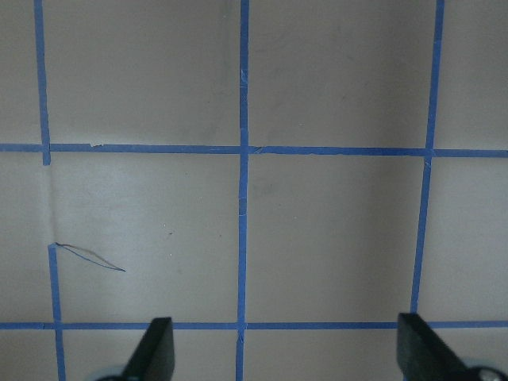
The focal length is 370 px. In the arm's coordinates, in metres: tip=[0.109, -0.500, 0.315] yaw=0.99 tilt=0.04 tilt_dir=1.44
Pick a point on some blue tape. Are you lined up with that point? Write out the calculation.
Blue tape: at (44, 122)
Going straight down, the gripper lands at: (256, 212)
Gap right in the image ~ -0.258 m
Gap up in the image ~ 0.119 m
Image right, in the arm's axes = (cos(yaw), sin(yaw)) = (cos(0.99), sin(0.99)) = (0.549, 0.836)
Image up, in the arm's axes = (-sin(yaw), cos(yaw)) = (-0.836, 0.549)
Move = gap right * image right + gap up * image up = -0.258 * (0.549, 0.836) + 0.119 * (-0.836, 0.549) = (-0.241, -0.150) m
Target = tip + move = (0.109, -0.500) + (-0.241, -0.150) = (-0.132, -0.650) m
Length of the move = sqrt((-0.241)**2 + (-0.150)**2) = 0.284 m
Lined up (within 0.02 m)? 0.284 >= 0.02, so no
